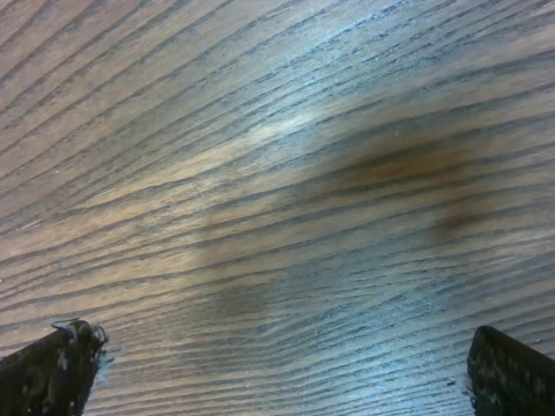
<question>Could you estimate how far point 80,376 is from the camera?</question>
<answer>The camera is 8.5 cm from point 80,376.</answer>
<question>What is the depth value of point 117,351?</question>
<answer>17.6 cm, roughly.</answer>
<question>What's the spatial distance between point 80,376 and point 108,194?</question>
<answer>It's about 8.9 cm.</answer>
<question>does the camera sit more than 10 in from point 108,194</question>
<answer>No</answer>
